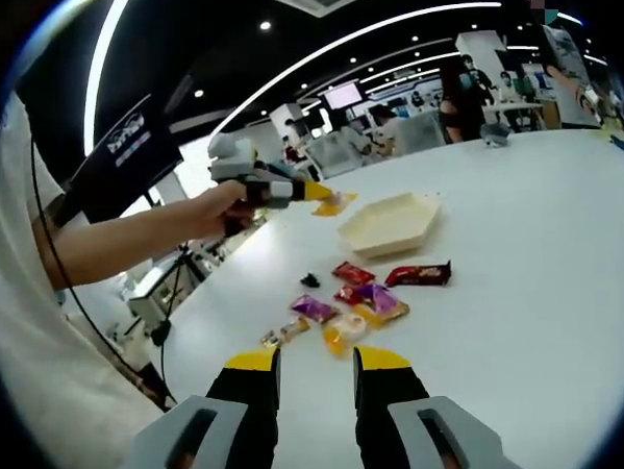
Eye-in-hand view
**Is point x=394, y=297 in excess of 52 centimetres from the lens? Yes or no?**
no

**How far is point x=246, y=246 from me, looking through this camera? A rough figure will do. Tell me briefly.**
Measured from the camera, point x=246, y=246 is 81 centimetres away.

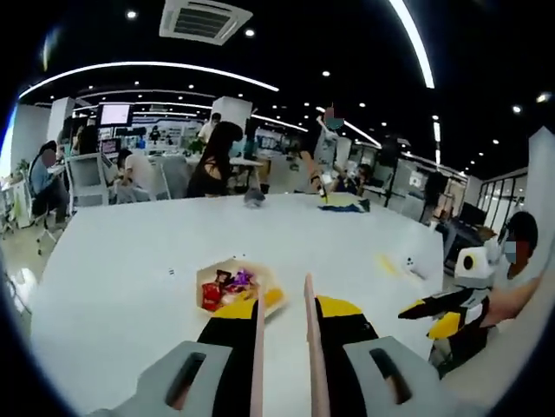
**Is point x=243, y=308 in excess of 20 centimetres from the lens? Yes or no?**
no

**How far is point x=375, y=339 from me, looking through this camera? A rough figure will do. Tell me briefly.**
Measured from the camera, point x=375, y=339 is 5 centimetres away.

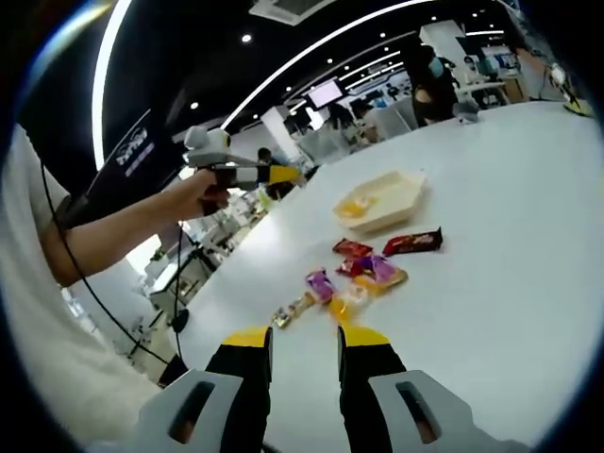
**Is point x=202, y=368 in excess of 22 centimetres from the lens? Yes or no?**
yes

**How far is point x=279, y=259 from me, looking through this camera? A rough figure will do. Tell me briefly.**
Measured from the camera, point x=279, y=259 is 48 centimetres away.

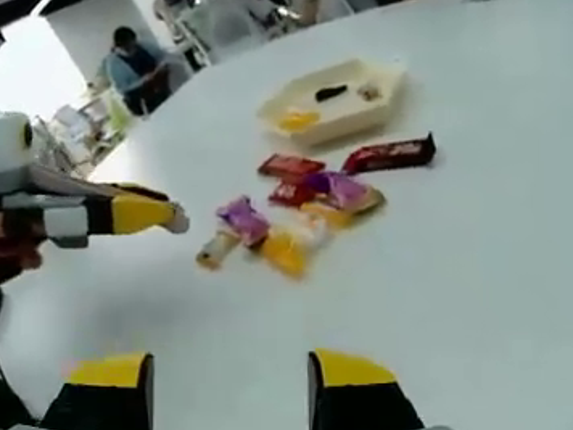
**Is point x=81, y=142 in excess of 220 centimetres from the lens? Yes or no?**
yes

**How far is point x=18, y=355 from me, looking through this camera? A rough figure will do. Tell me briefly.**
Measured from the camera, point x=18, y=355 is 30 centimetres away.

